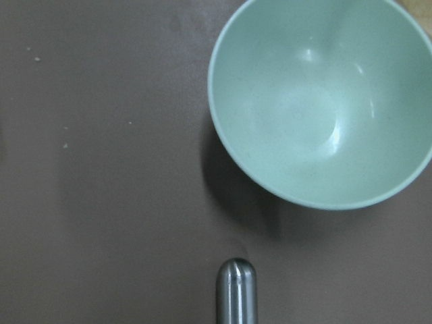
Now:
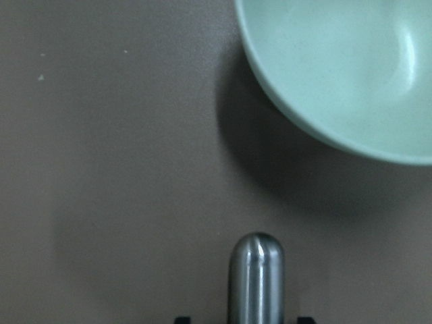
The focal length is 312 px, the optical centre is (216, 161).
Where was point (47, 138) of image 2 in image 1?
[72, 192]
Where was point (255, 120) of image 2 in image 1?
[231, 170]
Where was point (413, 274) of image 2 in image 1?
[356, 283]
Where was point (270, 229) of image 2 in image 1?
[246, 254]
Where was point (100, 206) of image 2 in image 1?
[115, 243]
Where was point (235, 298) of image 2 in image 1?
[221, 308]
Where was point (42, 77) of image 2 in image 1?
[66, 145]
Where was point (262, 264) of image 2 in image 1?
[239, 282]
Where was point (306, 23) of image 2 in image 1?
[265, 96]
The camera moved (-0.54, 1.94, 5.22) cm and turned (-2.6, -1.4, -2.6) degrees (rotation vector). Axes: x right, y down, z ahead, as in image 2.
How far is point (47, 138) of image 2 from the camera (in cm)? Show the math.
Match in image 1: (72, 192)
Lens distortion: small
Without the rotation = (72, 192) rotated by (2.6, 1.4, 2.6) degrees = (81, 171)
Shift in x = 81 − 47 = 34 px
Pixels from centre = 81 − 216 = -135 px
Depth = (focal length × move right − pixels from centre × move ahead) / shift = (312 × (-0.54) − (-135) × 5.22) / 34 = (-168.48 − (-704.7)) / 34 = 536.22 / 34 = 15.8 cm
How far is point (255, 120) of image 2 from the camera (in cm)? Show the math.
Match in image 1: (231, 170)
Lens distortion: small
Without the rotation = (231, 170) rotated by (2.6, 1.4, 2.6) degrees = (239, 157)
Shift in y = 157 − 120 = 37 px
Pixels from centre = 157 − 161 = -4 px
Depth = (focal length × move down − pixels from centre × move ahead) / shift = (312 × 1.94 − (-4) × 5.22) / 37 = (605.28 − (-20.88)) / 37 = 626.16 / 37 = 16.9 cm
